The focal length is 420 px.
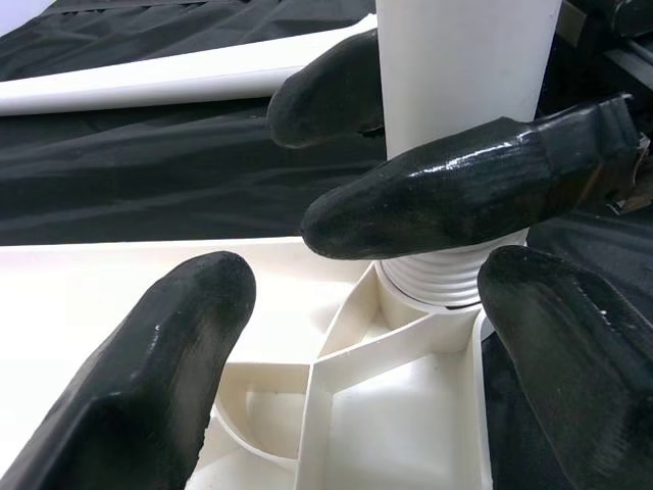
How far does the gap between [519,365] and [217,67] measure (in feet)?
0.865

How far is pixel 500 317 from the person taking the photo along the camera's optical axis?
0.089 metres

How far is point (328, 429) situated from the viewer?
142mm

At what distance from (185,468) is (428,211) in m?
0.064

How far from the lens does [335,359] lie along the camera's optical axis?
0.453 ft

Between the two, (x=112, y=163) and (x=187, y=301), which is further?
(x=112, y=163)

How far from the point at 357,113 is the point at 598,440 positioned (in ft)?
0.379

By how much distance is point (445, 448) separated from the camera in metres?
0.132

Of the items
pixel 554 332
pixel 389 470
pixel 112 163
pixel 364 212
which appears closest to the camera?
pixel 554 332

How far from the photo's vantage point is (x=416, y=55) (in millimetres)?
93

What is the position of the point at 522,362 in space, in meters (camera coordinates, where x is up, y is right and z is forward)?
(-0.024, 0.038, 0.081)

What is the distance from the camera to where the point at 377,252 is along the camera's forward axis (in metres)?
0.095

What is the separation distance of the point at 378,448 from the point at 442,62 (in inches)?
4.66

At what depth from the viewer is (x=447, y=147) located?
0.086 meters

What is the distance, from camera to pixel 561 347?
67mm

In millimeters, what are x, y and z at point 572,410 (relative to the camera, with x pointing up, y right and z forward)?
(-27, 39, 65)

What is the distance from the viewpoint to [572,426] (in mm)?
66

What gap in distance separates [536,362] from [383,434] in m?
0.080

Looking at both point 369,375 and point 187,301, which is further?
point 369,375

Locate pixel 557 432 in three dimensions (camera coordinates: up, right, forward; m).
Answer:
(-0.033, 0.039, 0.070)

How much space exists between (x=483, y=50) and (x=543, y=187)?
31mm

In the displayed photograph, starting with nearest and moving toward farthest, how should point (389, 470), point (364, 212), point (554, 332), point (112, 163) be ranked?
point (554, 332) < point (364, 212) < point (389, 470) < point (112, 163)

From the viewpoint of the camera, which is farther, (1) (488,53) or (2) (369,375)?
(2) (369,375)
